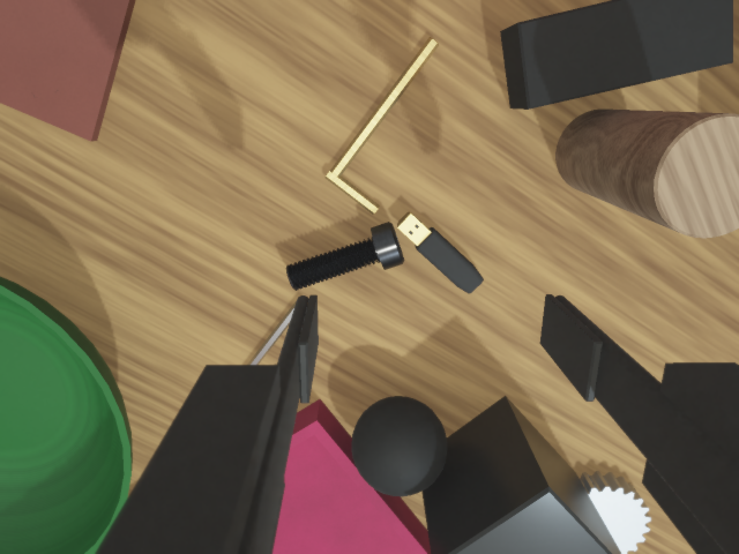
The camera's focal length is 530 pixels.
Identify the one closer to the camera: the box at (613,47) or point (58,224). Tell me briefly. Should be the box at (613,47).
What is the depth value of the hex key at (374,124)? Roughly is fine. Tell me briefly. Around 208 mm.
Please identify which of point (365,157) and the cylinder at (657,165) is nearest the camera. Answer in a sentence. It looks like the cylinder at (657,165) is nearer.
What depth would a depth sensor at the camera report for the ball at (398,446)? Roughly is fine. Tell me briefly. Looks like 215 mm.
Guess how far the plug at (441,253) is from the lens. Roughly is fine. Answer in a sentence. The depth is 219 mm.
